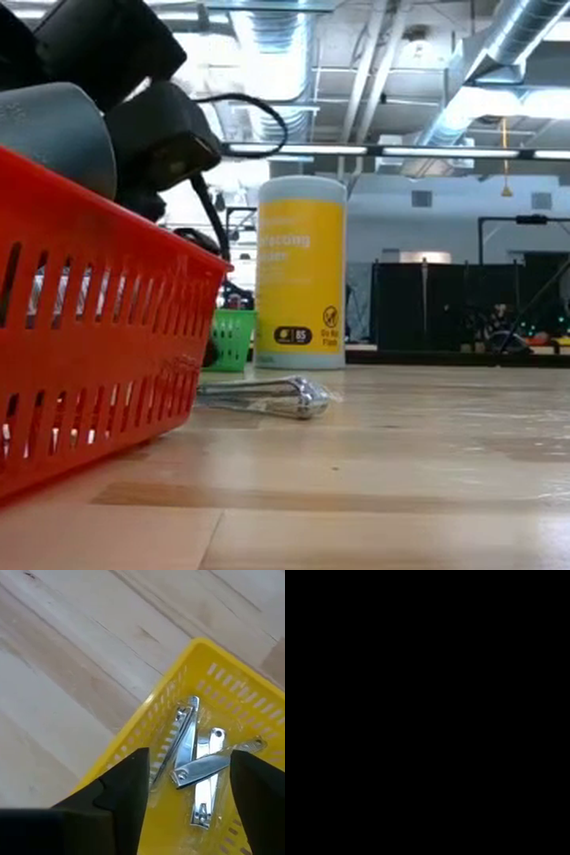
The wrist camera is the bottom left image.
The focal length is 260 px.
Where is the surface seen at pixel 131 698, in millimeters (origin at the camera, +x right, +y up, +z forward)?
(-9, 12, 219)

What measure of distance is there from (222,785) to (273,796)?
0.135 meters

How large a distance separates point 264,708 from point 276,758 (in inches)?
1.78

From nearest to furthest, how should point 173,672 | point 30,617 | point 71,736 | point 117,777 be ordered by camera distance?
1. point 117,777
2. point 173,672
3. point 71,736
4. point 30,617

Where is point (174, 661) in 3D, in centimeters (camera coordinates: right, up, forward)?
(2.9, 4.5, 22.8)

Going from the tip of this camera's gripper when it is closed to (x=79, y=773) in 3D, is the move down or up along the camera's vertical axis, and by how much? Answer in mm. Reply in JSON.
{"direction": "down", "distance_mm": 28}

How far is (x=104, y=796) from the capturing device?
65 mm

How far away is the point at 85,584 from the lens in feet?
0.802

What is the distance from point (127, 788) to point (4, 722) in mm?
176

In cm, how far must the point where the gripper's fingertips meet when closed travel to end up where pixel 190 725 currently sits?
9.7

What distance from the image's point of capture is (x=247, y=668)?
16.4cm

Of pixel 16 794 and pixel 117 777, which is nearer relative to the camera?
pixel 117 777

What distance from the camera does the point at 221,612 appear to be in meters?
0.242

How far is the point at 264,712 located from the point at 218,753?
0.046m

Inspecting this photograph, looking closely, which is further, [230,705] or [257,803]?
[230,705]

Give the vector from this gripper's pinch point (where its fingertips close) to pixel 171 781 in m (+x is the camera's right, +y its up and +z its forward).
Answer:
(0.002, -0.034, 0.089)

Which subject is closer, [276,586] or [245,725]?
[245,725]

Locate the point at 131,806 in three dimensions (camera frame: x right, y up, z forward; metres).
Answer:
(-0.003, -0.028, 0.076)

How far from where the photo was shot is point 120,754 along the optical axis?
0.532ft

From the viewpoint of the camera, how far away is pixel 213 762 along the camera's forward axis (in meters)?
0.192

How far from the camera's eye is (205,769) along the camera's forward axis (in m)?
0.191

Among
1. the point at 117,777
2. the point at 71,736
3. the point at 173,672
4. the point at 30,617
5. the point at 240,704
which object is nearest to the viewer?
the point at 117,777

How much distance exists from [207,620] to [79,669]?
0.413 ft

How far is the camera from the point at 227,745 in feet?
0.665

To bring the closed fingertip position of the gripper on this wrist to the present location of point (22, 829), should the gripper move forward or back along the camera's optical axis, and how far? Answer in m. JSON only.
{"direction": "back", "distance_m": 0.070}

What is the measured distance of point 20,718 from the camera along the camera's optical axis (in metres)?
0.213

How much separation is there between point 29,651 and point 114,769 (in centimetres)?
18.0
